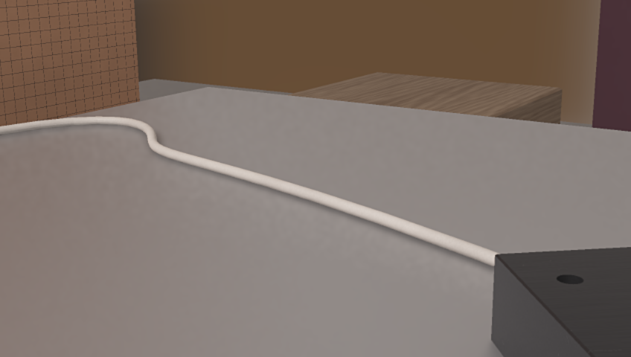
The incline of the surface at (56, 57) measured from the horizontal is 90 degrees.
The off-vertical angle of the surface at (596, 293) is 90 degrees.
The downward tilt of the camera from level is 15 degrees.
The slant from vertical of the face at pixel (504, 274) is 0 degrees.
